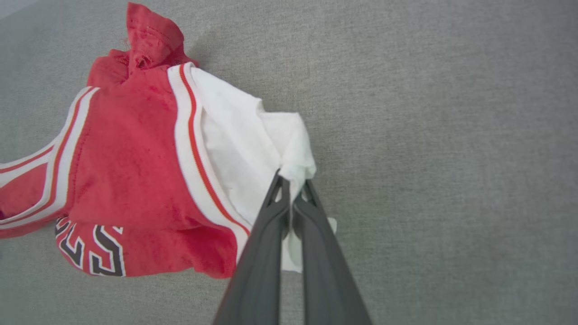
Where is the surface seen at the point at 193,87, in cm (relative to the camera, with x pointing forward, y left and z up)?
(14.1, 6.1, 4.6)

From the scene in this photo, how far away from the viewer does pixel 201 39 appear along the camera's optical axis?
205 millimetres

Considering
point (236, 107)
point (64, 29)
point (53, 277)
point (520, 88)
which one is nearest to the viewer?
point (236, 107)

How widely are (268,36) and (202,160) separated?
12.6cm

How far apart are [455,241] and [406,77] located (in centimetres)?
11.8

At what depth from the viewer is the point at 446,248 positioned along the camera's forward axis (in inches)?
5.54

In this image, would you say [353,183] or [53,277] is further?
[53,277]

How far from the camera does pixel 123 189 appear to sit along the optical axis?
0.134 m

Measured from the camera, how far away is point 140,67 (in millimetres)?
157

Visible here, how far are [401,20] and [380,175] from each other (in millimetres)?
122

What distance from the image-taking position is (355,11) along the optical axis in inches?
6.96

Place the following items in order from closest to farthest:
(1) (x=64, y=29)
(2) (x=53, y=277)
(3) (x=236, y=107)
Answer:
(3) (x=236, y=107) → (2) (x=53, y=277) → (1) (x=64, y=29)

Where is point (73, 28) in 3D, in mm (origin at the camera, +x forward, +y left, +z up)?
(265, 272, 167)

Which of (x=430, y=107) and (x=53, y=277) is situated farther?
(x=53, y=277)

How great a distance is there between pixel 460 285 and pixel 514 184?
0.074 m

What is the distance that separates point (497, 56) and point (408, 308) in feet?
0.615

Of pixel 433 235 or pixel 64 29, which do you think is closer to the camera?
pixel 433 235

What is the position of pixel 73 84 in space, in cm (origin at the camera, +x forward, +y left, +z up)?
(23.6, 23.9, 8.4)

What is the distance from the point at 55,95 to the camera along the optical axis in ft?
0.790

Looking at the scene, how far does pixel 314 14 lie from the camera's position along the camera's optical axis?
0.603 feet

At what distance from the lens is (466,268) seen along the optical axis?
0.137m

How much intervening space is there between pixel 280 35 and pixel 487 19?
6.27 inches

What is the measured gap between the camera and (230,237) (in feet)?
0.473
